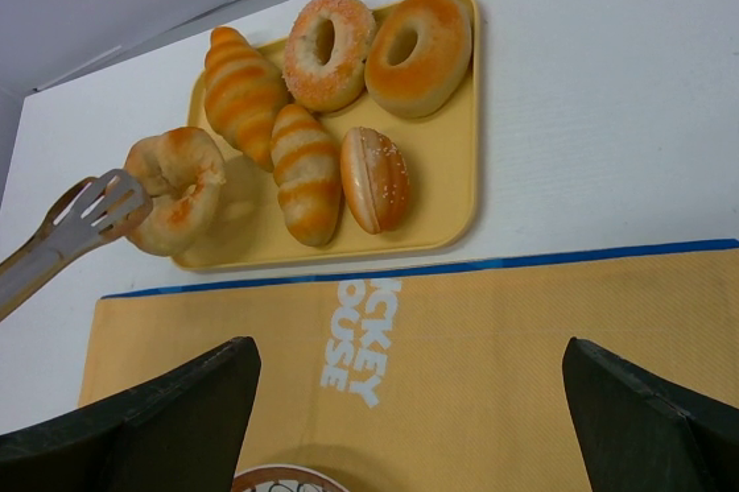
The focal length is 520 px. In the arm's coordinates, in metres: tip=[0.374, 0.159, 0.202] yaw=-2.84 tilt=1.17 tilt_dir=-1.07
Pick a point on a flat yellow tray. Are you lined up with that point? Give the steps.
Flat yellow tray: at (445, 160)
Where the gripper would land if it went straight down: (550, 387)
Gap right in the picture ≈ -0.065 m
Gap up in the picture ≈ 0.169 m
Picture right, in the arm's axes = (cos(yaw), sin(yaw)) = (cos(-2.84), sin(-2.84)) = (-0.955, -0.297)
Picture up, in the arm's axes = (-sin(yaw), cos(yaw)) = (0.297, -0.955)
Move = gap right · picture right + gap up · picture up = -0.065 · (-0.955, -0.297) + 0.169 · (0.297, -0.955) = (0.112, -0.142) m
Goal = tip + move = (0.374, 0.159) + (0.112, -0.142) = (0.486, 0.017) m
Length of the move = √(0.112² + (-0.142)²) = 0.181 m
Lined up (within 0.02 m)? 0.181 ≥ 0.02, so no
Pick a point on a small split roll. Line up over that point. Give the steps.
Small split roll: at (375, 177)
Where the gripper would land if it went straight down: (550, 387)
Gap right in the picture ≈ -0.099 m
Gap up in the picture ≈ 0.143 m
Picture right, in the arm's axes = (cos(yaw), sin(yaw)) = (cos(-2.84), sin(-2.84)) = (-0.955, -0.297)
Picture up, in the arm's axes = (-sin(yaw), cos(yaw)) = (0.297, -0.955)
Move = gap right · picture right + gap up · picture up = -0.099 · (-0.955, -0.297) + 0.143 · (0.297, -0.955) = (0.137, -0.107) m
Goal = tip + move = (0.374, 0.159) + (0.137, -0.107) = (0.511, 0.052) m
Length of the move = √(0.137² + (-0.107)²) = 0.174 m
Lined up before the move (within 0.02 m)? 0.174 ≥ 0.02, so no
